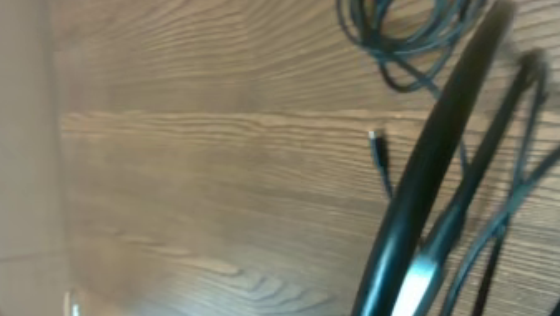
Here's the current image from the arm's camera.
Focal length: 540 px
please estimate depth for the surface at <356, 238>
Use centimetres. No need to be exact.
45 cm
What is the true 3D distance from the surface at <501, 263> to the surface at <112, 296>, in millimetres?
632 mm
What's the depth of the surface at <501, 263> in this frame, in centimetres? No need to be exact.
35 cm
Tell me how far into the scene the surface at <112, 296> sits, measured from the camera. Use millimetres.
823 mm
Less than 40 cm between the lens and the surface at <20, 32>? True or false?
false
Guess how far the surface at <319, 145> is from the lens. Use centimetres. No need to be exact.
47 cm
